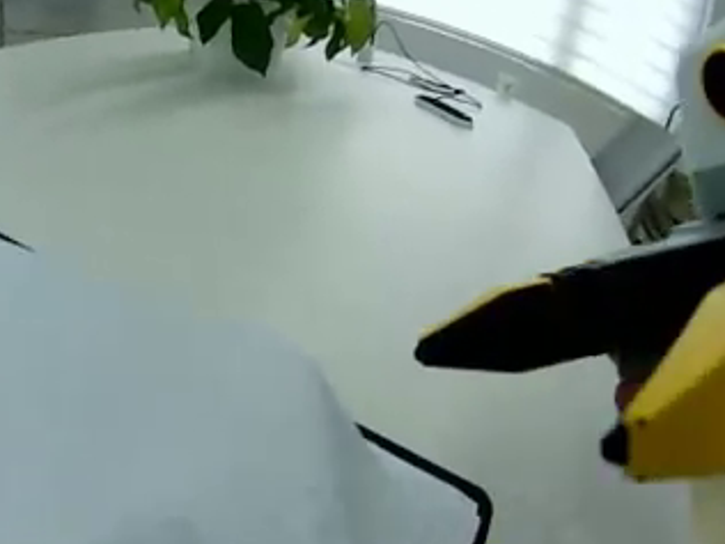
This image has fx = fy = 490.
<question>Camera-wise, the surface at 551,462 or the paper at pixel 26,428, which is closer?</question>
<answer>paper at pixel 26,428</answer>
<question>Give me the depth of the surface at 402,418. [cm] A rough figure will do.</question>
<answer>19</answer>
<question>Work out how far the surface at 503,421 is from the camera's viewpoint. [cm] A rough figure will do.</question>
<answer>21</answer>
